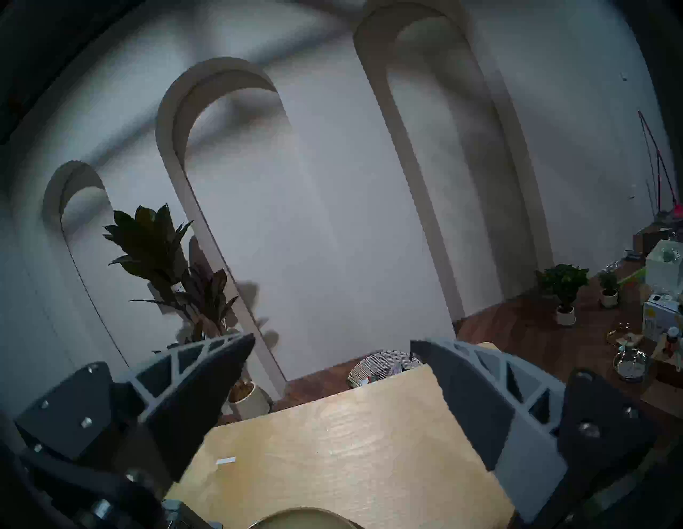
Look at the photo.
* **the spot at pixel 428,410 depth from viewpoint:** 0.38 metres
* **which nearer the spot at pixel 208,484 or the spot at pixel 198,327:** the spot at pixel 208,484
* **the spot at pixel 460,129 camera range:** 1.58 metres
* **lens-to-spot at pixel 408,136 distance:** 1.60 metres
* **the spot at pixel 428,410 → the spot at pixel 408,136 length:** 1.63 metres
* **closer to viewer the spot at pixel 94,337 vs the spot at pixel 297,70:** the spot at pixel 297,70
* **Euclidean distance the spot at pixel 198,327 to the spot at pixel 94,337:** 1.25 metres
